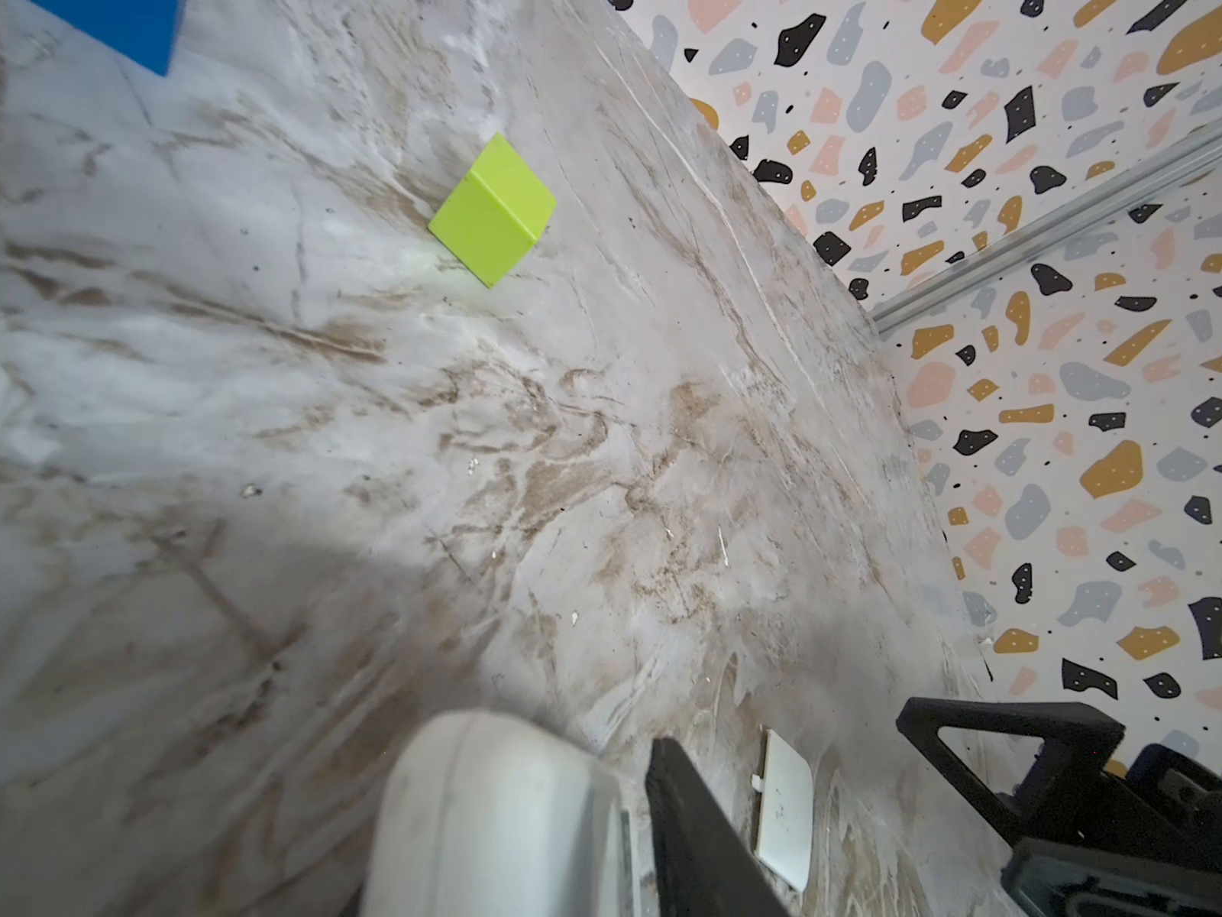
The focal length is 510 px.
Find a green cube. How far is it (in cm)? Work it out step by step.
Position in the image: (490, 221)
Opposite edges: (453, 253), (532, 172)
Apparent size = √((532 - 453)² + (253 - 172)²) = 113 px
Physical size ≈ 3.9 cm
Distance from the camera = focal length · physical size / apparent size = 510 · 3.9 / 113 = 17.6 cm
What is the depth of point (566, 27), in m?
0.323
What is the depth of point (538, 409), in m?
0.196
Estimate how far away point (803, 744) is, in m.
0.248
